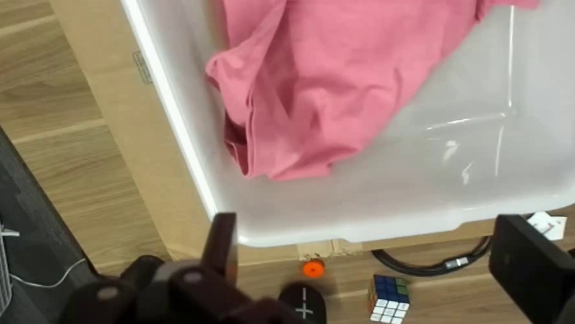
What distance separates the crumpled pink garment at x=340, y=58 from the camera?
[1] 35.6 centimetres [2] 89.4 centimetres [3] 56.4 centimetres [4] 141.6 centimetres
[1] 35.6 centimetres
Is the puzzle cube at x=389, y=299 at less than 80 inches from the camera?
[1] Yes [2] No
[1] Yes
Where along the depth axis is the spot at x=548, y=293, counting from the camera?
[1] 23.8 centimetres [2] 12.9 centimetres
[2] 12.9 centimetres
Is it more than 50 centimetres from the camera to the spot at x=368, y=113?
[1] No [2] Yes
[1] No
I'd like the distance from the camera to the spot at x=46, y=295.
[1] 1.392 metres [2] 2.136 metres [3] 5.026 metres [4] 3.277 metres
[2] 2.136 metres
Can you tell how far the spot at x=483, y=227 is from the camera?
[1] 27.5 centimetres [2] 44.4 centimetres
[2] 44.4 centimetres
